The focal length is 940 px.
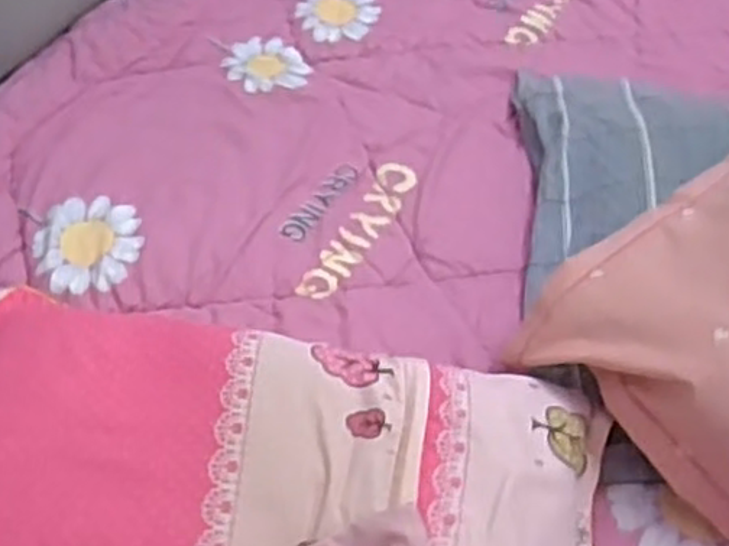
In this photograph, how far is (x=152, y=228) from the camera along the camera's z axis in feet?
3.72

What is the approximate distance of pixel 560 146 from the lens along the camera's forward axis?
4.027 ft

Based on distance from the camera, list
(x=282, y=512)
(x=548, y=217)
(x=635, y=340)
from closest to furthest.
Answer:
(x=282, y=512) < (x=635, y=340) < (x=548, y=217)

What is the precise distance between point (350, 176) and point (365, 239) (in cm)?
10.5

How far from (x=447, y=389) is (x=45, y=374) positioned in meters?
0.39

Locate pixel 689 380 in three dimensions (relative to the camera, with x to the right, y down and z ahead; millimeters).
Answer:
(291, 99, 871)

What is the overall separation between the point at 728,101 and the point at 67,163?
0.87 m

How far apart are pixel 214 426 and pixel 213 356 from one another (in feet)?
0.26

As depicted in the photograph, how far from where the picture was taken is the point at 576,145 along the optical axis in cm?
121.9

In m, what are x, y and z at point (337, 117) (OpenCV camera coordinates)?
(-0.039, -0.209, 1.297)

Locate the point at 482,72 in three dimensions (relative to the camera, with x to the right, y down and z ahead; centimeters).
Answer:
(16.3, -28.1, 137.8)

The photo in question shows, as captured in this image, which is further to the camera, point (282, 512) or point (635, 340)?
point (635, 340)

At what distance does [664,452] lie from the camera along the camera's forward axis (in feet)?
3.01

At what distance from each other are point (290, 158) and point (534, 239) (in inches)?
12.90

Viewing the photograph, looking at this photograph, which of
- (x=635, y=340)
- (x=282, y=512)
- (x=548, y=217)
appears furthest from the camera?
(x=548, y=217)

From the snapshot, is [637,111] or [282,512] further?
[637,111]

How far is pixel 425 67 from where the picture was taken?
1387 mm

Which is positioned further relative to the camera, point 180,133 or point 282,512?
point 180,133

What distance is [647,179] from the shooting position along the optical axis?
1159 mm

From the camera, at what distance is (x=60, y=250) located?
1.10 metres

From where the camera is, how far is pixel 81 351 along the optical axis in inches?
35.50

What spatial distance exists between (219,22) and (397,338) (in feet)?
2.06

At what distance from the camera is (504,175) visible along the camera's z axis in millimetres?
1237
